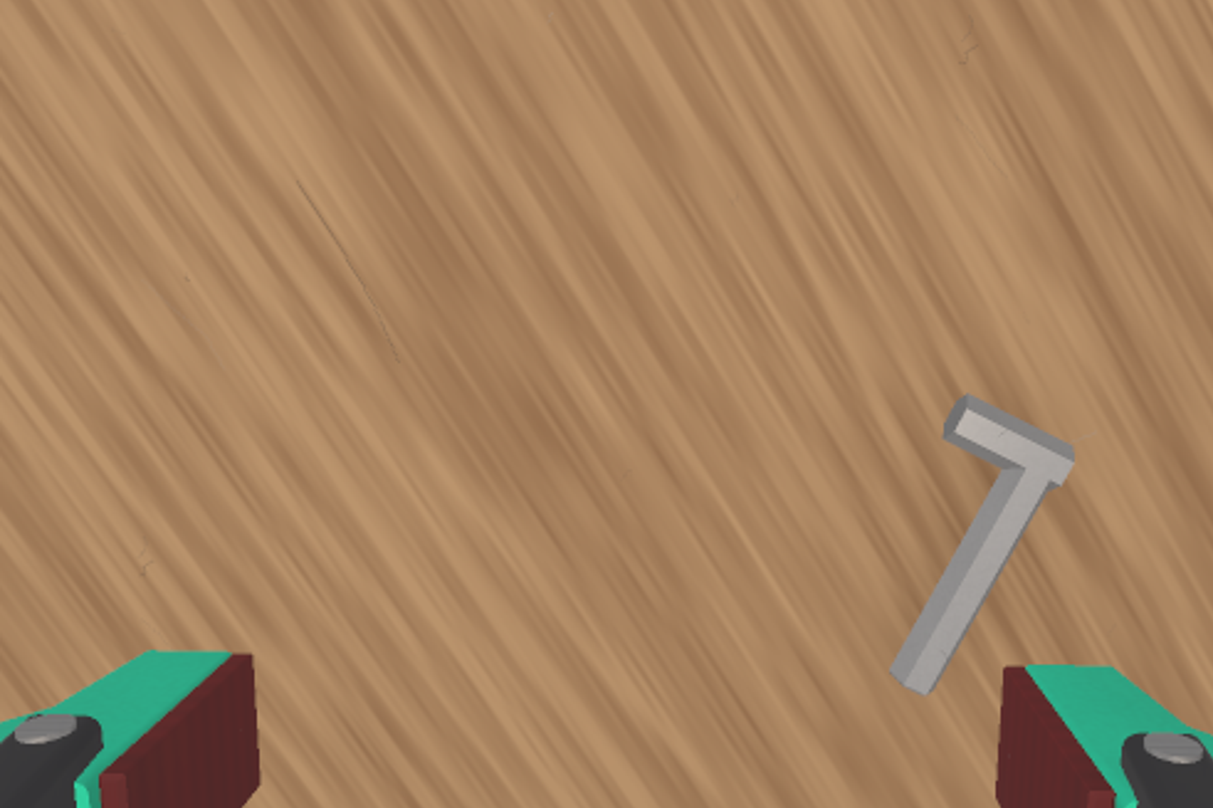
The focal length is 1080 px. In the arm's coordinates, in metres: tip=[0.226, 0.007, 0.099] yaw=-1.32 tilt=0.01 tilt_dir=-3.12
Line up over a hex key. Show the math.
Hex key: at (986, 534)
Going straight down, the gripper lands at: (658, 528)
Gap right in the image ≈ 0.056 m
Gap up in the image ≈ 0.002 m
Image right, in the arm's axes = (cos(yaw), sin(yaw)) = (cos(-1.32), sin(-1.32)) = (0.248, -0.969)
Image up, in the arm's axes = (-sin(yaw), cos(yaw)) = (0.969, 0.248)
Move = gap right × image right + gap up × image up = 0.056 × (0.248, -0.969) + 0.002 × (0.969, 0.248) = (0.016, -0.054) m
Target = tip + move = (0.226, 0.007) + (0.016, -0.054) = (0.242, -0.047) m
Length of the move = √(0.016² + (-0.054)²) = 0.056 m
Lined up before moving (within 0.02 m)? 0.056 ≥ 0.02, so no
